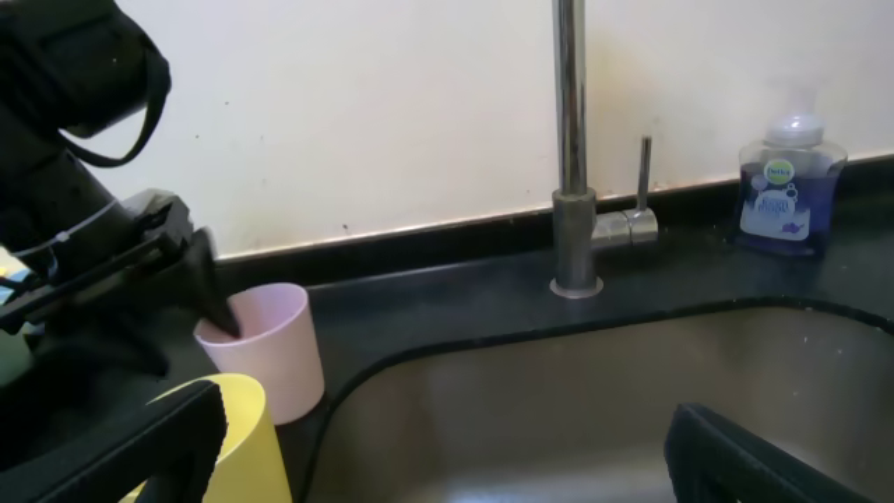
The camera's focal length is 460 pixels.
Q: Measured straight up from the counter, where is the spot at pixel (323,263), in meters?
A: 0.025 m
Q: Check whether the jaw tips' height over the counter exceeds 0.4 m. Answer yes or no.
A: no
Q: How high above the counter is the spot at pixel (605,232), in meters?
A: 0.060 m
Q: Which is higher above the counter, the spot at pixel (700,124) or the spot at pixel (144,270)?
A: the spot at pixel (144,270)
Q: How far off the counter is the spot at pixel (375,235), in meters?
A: 0.046 m
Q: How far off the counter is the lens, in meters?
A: 0.248 m
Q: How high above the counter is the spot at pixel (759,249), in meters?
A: 0.000 m
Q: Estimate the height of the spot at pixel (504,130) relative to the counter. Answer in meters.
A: 0.136 m
